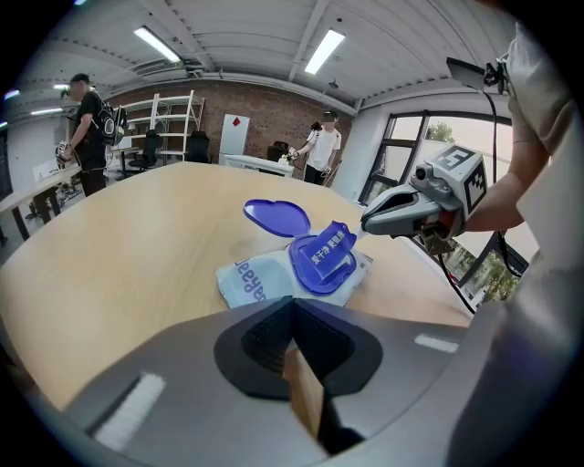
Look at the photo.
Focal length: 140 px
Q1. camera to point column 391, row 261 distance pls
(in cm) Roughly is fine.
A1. 29

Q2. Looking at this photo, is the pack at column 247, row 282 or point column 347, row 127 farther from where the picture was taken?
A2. point column 347, row 127

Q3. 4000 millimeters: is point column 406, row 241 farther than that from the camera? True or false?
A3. False

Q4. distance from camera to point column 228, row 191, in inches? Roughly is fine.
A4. 16

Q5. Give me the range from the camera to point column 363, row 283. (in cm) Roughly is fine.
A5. 20

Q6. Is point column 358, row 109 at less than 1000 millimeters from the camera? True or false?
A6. False

